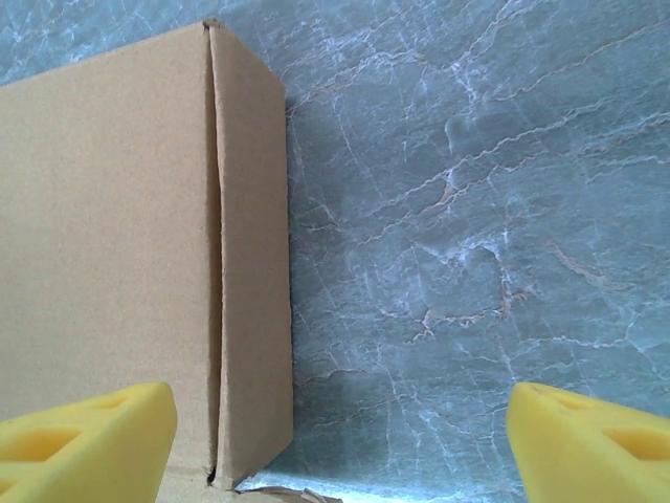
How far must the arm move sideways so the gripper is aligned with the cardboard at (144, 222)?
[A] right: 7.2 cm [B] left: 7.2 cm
B
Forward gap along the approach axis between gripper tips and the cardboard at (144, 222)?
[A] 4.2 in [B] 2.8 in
B
